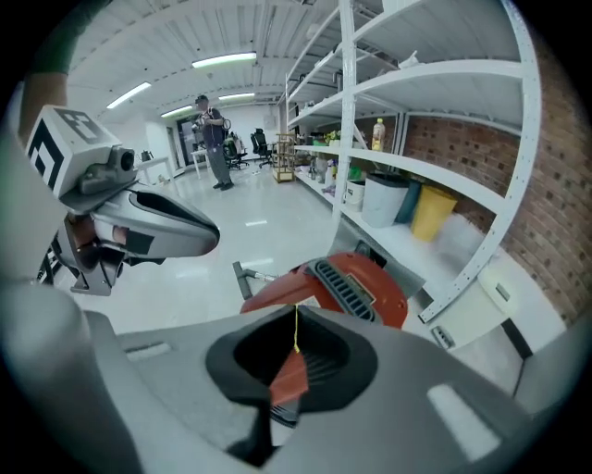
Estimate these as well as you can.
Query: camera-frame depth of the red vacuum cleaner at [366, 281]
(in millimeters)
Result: 197
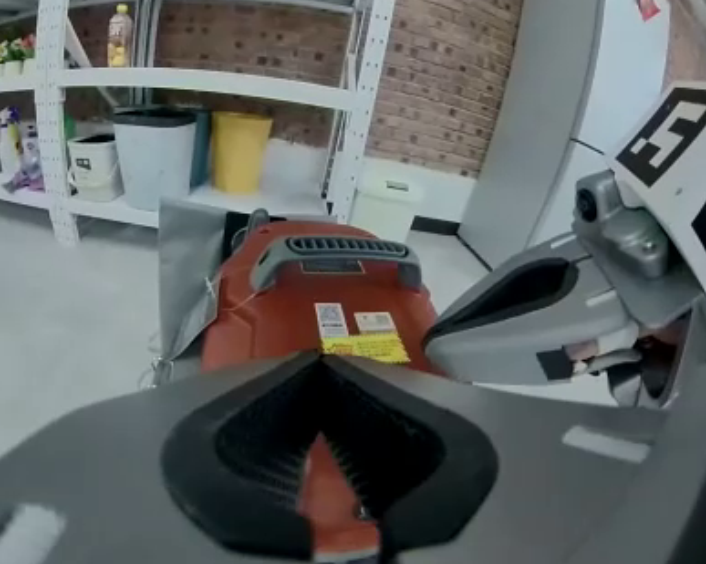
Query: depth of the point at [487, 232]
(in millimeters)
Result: 1318
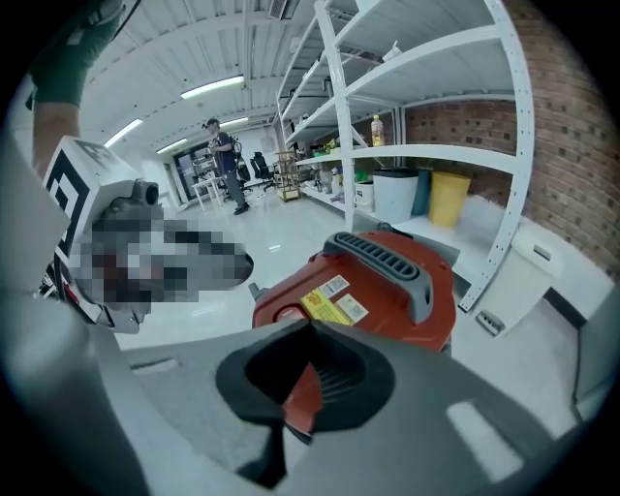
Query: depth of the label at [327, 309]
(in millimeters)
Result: 147
